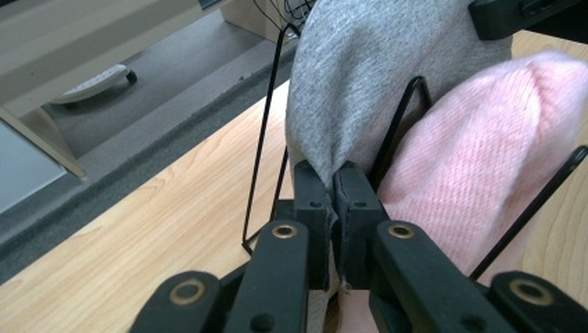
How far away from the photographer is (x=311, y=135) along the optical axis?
9.9 cm

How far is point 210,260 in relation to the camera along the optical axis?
0.945 feet

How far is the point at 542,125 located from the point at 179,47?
195.9 centimetres

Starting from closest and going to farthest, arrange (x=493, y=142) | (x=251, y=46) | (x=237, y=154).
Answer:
(x=493, y=142) → (x=237, y=154) → (x=251, y=46)

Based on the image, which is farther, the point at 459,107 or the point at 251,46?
the point at 251,46

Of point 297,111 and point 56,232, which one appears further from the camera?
point 56,232

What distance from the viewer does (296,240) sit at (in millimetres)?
67

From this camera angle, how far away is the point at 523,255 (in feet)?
0.806

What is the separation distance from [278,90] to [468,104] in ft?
1.119

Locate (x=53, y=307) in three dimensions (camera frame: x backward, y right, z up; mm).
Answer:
(-284, -229, -134)

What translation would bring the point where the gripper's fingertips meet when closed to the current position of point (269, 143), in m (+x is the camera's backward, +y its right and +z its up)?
(-0.256, -0.040, 0.036)

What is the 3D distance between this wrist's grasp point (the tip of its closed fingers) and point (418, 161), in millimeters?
40

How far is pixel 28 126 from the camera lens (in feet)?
3.405

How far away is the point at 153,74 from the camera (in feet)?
5.352

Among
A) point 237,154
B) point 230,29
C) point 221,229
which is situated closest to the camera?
point 221,229

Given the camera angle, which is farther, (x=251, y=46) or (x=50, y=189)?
(x=251, y=46)

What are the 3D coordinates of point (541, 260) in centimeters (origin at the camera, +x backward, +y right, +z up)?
(-24.2, 20.0, -7.6)

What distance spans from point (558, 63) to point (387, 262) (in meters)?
0.078

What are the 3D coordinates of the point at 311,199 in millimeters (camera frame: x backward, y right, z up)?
(-87, 5, -9)

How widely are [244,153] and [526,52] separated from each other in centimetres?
39.5

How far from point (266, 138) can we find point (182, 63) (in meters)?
1.500

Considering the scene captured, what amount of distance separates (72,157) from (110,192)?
283 mm

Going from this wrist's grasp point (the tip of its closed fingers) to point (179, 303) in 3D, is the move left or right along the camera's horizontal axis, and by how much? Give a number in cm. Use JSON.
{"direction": "left", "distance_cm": 3.0}

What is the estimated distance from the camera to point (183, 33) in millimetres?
1857

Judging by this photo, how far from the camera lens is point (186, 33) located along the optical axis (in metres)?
1.853

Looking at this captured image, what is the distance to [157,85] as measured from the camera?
5.109 feet

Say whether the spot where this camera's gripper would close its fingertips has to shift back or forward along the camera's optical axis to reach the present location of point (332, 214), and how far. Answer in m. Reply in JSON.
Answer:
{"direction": "back", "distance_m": 0.019}
